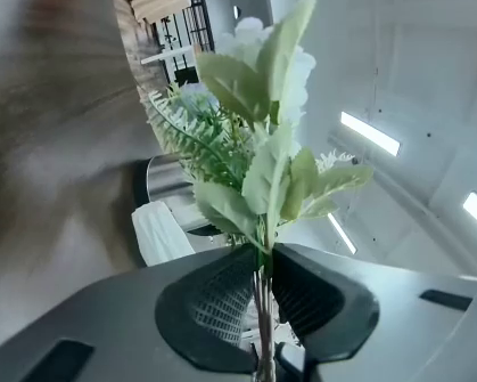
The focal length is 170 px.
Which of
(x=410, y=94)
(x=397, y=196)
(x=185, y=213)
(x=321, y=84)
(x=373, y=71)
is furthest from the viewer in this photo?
(x=321, y=84)

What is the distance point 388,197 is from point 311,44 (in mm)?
3185

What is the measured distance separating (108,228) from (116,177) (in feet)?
0.24

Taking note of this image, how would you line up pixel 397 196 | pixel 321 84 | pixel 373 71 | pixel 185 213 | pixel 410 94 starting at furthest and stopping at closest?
pixel 321 84
pixel 397 196
pixel 373 71
pixel 410 94
pixel 185 213

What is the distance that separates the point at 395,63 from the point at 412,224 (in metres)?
2.57

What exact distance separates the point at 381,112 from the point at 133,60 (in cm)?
362.2

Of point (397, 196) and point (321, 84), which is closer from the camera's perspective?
point (397, 196)

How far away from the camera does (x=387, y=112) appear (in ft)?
6.48

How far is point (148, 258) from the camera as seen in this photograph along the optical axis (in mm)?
219

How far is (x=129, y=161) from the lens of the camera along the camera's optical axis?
0.842 feet

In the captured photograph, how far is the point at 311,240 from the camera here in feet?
15.41

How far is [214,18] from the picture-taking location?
15.003 feet

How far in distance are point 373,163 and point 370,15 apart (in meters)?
2.64

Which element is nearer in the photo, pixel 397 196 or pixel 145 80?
pixel 145 80

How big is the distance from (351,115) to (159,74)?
293.3 cm

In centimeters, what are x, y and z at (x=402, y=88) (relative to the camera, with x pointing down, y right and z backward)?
(-140.7, 237.5, -154.5)

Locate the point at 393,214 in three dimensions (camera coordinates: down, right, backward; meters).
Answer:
(0.546, 2.727, -2.405)

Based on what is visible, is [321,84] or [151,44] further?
[321,84]

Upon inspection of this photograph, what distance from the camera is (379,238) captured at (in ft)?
9.36

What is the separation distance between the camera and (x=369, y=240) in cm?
318.0

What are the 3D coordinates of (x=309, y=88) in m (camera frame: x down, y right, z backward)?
(-2.044, 1.404, -2.874)

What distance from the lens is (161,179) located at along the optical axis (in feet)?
0.85

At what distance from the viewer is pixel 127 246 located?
21.1 centimetres
